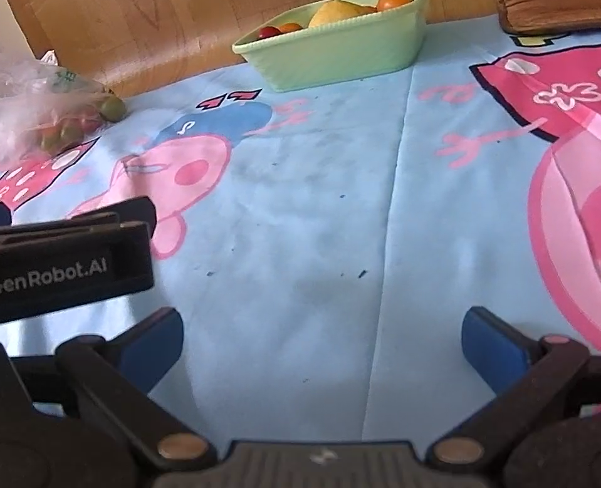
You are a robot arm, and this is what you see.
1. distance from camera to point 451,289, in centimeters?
16.8 cm
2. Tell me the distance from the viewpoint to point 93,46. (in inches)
25.6 in
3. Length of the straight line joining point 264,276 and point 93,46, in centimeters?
63.4 cm
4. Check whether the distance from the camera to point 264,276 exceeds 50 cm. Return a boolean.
false
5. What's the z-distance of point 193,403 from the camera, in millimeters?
168 mm
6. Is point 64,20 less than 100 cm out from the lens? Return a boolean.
true
